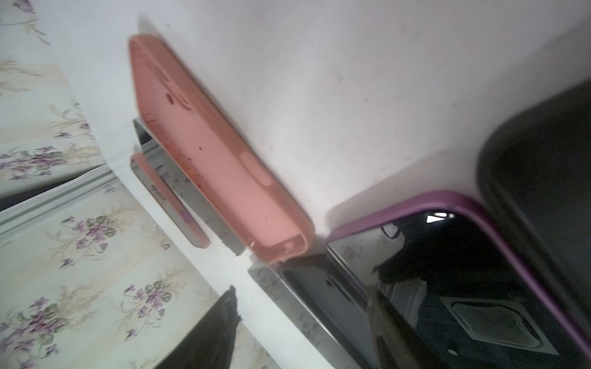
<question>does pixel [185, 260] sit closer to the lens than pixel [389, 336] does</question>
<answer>no</answer>
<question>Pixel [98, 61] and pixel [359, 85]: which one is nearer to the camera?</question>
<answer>pixel [359, 85]</answer>
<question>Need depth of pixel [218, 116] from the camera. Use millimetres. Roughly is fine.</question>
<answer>115mm</answer>
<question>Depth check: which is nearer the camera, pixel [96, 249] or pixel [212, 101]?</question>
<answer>pixel [212, 101]</answer>
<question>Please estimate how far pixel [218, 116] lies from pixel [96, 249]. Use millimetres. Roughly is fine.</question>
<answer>654mm</answer>
